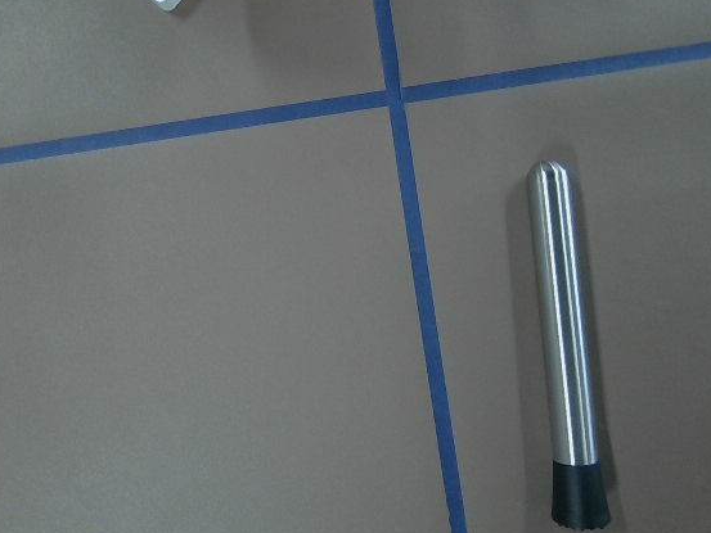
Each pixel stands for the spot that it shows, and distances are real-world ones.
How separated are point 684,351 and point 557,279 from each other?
93mm

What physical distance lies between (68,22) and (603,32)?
32.4 centimetres

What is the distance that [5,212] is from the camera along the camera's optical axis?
0.365 meters

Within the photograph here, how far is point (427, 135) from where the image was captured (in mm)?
359

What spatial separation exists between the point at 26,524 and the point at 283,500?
160 mm

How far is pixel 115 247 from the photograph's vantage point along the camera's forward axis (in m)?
0.364

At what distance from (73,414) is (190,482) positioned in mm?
83

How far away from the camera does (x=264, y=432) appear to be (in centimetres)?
36.6

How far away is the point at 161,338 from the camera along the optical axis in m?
0.365

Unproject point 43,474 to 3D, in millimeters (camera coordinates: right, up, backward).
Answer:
(-192, -128, -369)

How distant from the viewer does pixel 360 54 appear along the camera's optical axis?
1.175ft

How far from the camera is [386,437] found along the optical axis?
0.364 meters

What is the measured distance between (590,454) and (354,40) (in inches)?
10.97

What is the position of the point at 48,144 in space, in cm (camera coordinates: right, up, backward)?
(-18.8, 7.5, -36.3)

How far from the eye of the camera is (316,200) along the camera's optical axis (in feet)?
1.185

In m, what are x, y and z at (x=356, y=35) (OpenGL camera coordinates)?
(0.001, 0.140, -0.358)

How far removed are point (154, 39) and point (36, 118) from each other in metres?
0.087

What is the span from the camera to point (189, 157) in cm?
36.2
